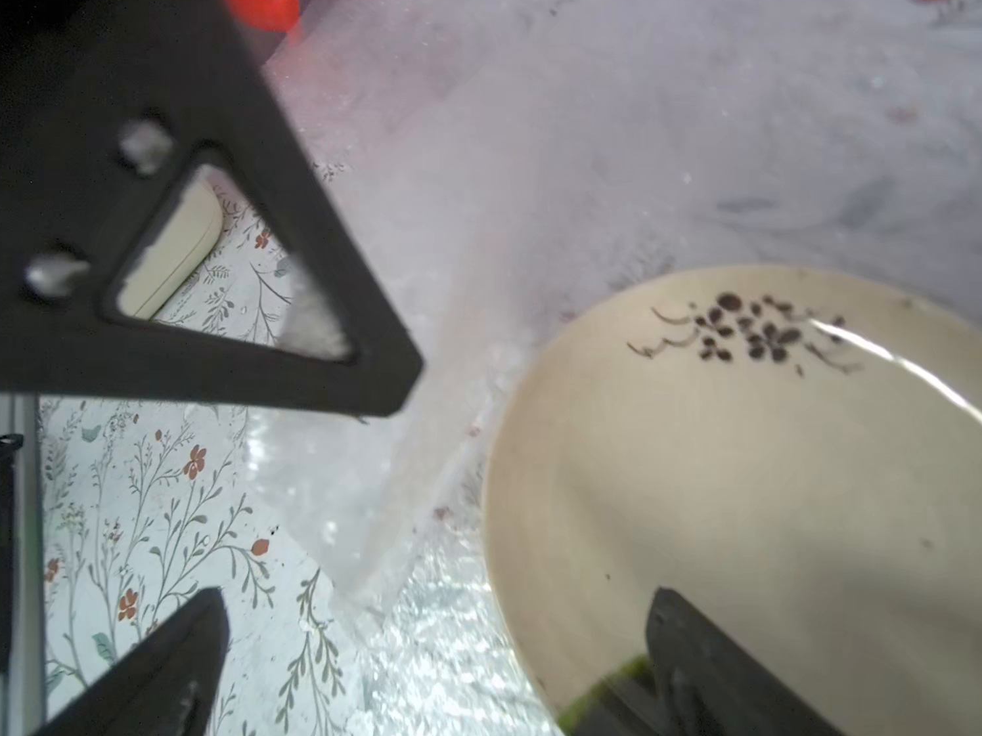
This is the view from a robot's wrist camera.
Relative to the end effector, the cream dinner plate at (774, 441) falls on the right.
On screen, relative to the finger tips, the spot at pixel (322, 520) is higher.
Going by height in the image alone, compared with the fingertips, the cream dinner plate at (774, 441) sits higher.
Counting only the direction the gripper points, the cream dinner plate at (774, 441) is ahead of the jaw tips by 6 cm.
